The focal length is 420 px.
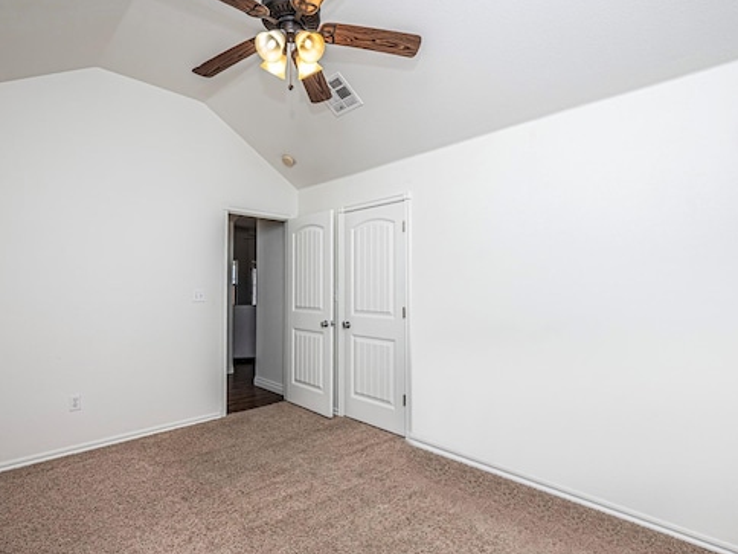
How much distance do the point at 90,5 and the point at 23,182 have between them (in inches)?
54.5

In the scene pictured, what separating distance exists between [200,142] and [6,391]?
98.9 inches

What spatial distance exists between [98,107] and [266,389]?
11.3 feet

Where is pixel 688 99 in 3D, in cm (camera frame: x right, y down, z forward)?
(162, -90, 224)

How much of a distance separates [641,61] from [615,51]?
0.47ft

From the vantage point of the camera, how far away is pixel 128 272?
3.36 meters

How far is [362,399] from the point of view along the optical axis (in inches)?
153

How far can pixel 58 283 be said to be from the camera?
299 centimetres

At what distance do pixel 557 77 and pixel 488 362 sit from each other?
72.8 inches

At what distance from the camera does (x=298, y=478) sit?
277 centimetres

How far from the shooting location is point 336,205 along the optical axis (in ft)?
13.8

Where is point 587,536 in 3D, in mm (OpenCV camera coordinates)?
(1121, 1342, 2240)

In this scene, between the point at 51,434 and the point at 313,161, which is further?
the point at 313,161

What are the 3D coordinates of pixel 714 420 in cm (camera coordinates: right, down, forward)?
(169, 71, 218)

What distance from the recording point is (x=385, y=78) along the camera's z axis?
2.88m

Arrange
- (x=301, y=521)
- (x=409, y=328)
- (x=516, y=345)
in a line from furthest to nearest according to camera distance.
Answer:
(x=409, y=328) → (x=516, y=345) → (x=301, y=521)

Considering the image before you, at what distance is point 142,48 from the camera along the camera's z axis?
9.69 feet

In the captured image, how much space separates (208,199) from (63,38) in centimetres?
160

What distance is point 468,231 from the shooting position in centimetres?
313

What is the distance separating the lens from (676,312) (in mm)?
2282

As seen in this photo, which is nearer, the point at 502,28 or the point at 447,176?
the point at 502,28

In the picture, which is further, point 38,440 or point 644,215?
point 38,440

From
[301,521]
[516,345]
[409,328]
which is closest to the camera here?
[301,521]
